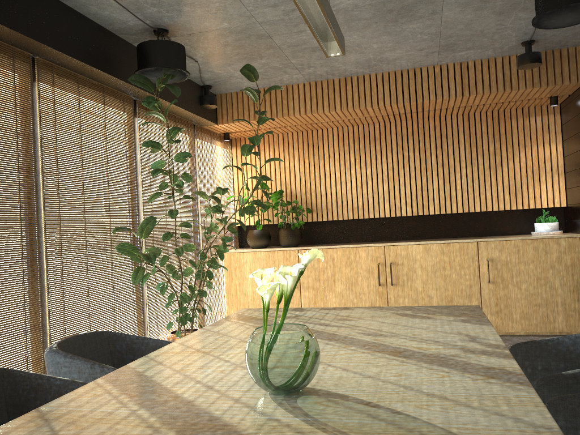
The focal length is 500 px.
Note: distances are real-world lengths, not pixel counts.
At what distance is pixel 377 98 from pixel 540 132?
2.42 m

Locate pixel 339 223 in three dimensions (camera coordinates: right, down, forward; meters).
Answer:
(0.78, 0.09, 7.95)

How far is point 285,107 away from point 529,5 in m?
3.16

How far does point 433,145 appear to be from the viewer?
7.40 meters

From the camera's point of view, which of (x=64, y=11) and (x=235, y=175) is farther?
(x=235, y=175)

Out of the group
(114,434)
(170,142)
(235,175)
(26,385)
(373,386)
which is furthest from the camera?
(235,175)

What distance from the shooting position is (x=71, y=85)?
176 inches

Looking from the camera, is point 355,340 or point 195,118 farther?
point 195,118

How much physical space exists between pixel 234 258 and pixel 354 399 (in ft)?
19.1

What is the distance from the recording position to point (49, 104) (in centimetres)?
420

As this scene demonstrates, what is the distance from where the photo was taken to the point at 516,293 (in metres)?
6.54

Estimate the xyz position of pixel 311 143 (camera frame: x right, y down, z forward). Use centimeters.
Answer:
(33, -117, 787)

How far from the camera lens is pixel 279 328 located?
1892 millimetres

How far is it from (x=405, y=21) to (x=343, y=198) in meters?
3.29

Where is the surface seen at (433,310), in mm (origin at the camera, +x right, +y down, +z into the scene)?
(1002, 649, 3520)

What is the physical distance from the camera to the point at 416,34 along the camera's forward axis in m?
5.23

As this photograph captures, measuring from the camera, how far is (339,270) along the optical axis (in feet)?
23.4

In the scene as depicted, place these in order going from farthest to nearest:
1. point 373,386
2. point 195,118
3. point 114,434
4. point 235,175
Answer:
point 235,175, point 195,118, point 373,386, point 114,434

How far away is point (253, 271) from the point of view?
747cm

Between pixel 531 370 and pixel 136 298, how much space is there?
3.86m

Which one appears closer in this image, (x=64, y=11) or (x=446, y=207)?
(x=64, y=11)

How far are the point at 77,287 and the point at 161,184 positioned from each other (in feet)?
4.84

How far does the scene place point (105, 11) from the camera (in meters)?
4.29
